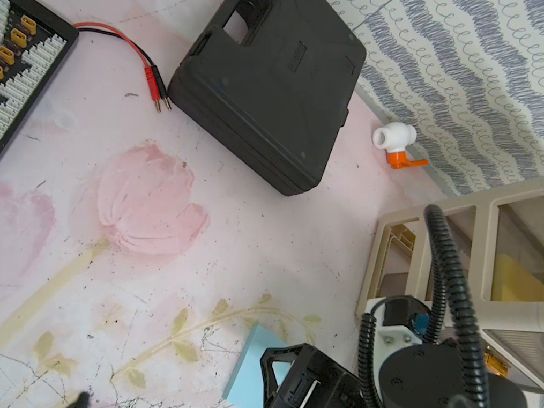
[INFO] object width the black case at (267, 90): 19 cm
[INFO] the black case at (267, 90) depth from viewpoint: 38 cm
